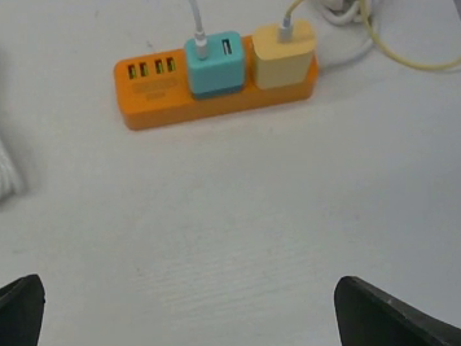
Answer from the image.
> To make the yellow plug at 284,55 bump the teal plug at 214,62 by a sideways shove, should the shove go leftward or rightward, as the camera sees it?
Leftward
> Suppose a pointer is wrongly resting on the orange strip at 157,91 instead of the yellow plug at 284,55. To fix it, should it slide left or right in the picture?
Right
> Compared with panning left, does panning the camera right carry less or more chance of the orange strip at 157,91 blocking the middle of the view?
Less
